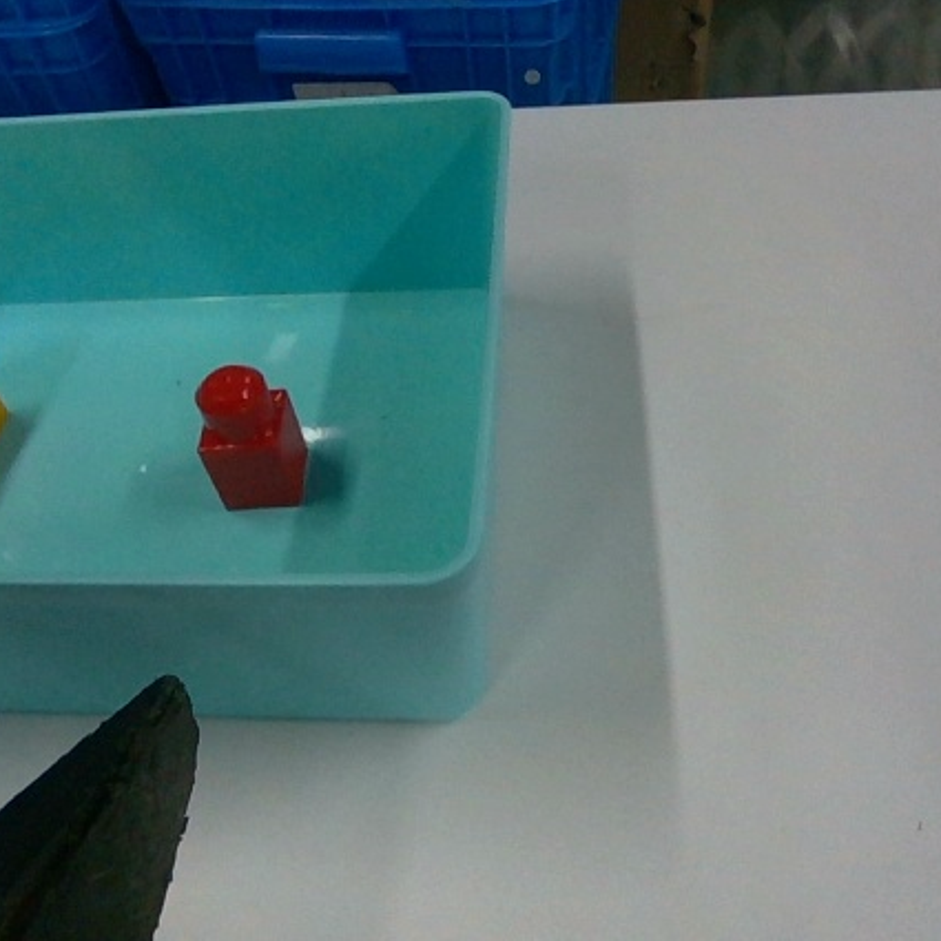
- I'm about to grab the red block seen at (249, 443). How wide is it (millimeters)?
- Close to 37 mm.
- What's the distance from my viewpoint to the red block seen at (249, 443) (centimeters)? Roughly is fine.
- I'd say 33 cm.
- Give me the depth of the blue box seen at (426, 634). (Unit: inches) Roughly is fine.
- 9 in, roughly.
